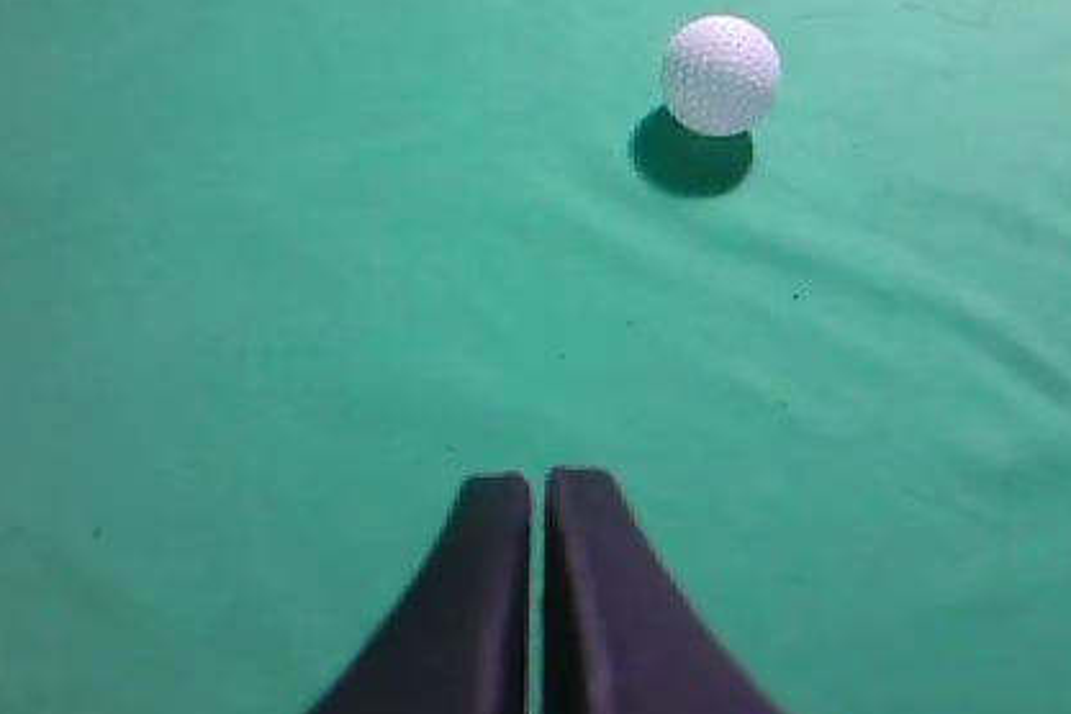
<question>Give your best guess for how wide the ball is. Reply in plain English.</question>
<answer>Looks like 3.9 cm.</answer>
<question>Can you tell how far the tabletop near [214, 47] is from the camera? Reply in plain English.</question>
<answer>44.6 cm.</answer>
